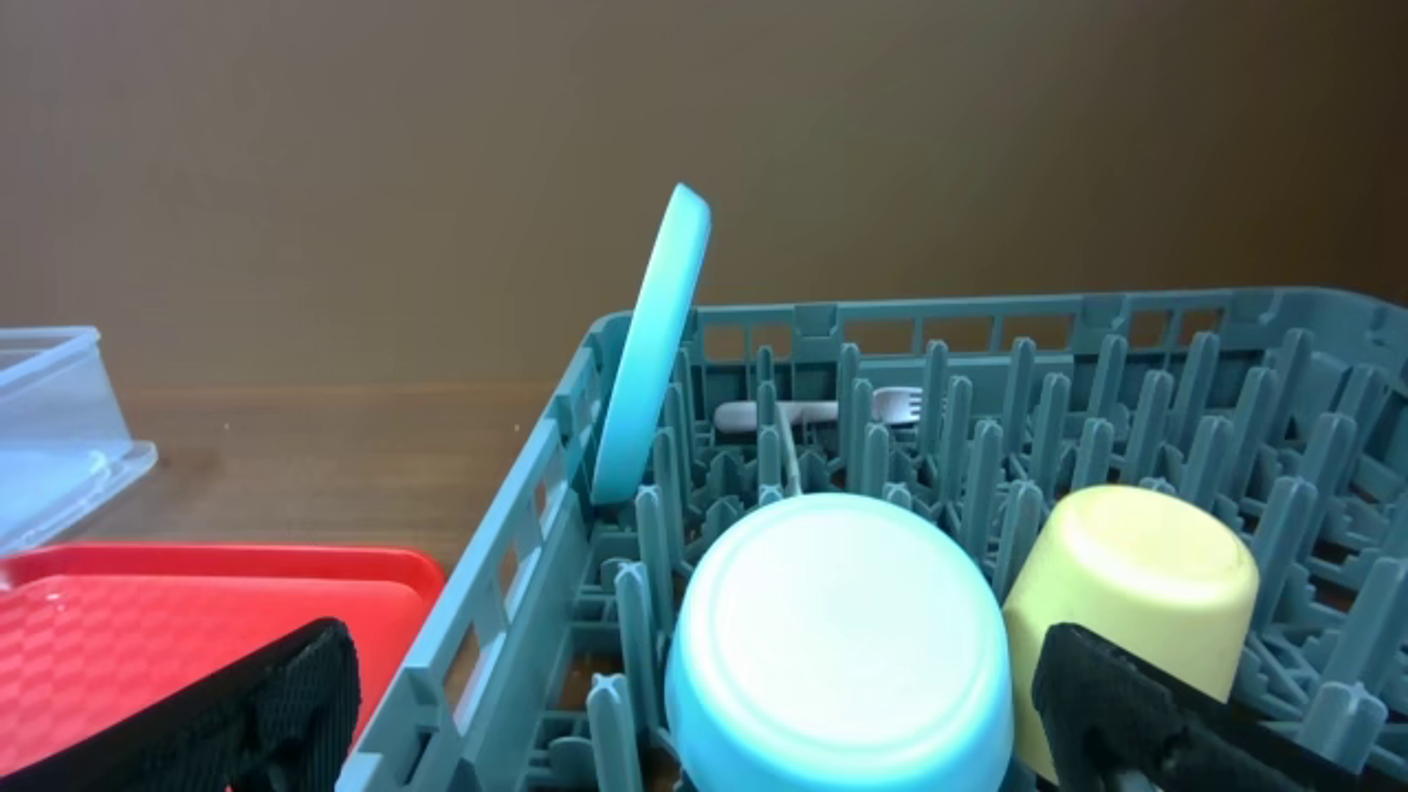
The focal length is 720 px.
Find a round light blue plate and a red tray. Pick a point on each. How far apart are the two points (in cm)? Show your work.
Round light blue plate: at (683, 240), depth ≈ 32.6 cm
Red tray: at (128, 617), depth ≈ 38.5 cm
Difference across the image ≈ 35.9 cm
Depth difference = 38.5 - 32.6 = 5.9 cm
Straight-line distance = √(difference across the image² + depth difference²) = √(35.9² + 5.9²) = 36.4 cm
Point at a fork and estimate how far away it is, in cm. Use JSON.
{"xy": [896, 403], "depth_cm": 49.2}
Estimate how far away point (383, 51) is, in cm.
53.9
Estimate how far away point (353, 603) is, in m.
0.38
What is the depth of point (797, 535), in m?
0.24
